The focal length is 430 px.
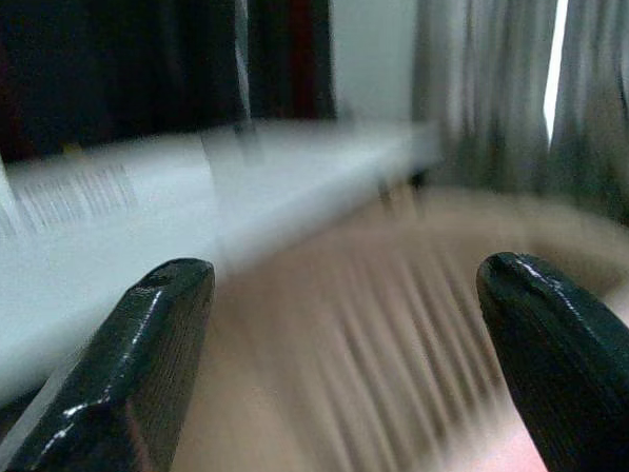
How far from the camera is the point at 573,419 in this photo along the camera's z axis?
0.07 metres

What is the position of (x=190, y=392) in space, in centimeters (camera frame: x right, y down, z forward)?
(-2.5, 3.2, 8.7)

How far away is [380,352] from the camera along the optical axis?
0.51m

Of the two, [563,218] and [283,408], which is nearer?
[283,408]

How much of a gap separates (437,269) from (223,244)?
29.7 cm

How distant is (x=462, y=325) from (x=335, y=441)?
23.4 centimetres

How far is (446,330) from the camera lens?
0.56m

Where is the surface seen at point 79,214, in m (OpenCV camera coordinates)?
(-0.341, -0.031, 0.617)

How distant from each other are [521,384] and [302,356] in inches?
14.93

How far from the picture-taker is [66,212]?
62.7cm

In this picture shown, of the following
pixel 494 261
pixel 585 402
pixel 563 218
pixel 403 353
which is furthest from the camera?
pixel 563 218

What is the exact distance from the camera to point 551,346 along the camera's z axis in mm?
71

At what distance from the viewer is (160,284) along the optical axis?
7.8 centimetres

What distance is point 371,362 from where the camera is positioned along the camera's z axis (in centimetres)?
50.2

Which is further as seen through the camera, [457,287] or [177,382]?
[457,287]

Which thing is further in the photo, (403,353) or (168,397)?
(403,353)

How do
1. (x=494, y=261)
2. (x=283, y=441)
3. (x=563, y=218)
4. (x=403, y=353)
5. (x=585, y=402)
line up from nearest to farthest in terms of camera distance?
(x=585, y=402) → (x=494, y=261) → (x=283, y=441) → (x=403, y=353) → (x=563, y=218)

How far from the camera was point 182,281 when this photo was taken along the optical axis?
0.269 ft

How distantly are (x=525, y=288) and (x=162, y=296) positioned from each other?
0.07 m

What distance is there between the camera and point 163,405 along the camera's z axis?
6.8cm

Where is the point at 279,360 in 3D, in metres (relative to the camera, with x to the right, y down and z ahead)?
(-0.035, 0.124, 0.425)

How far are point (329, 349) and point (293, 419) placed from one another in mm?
85
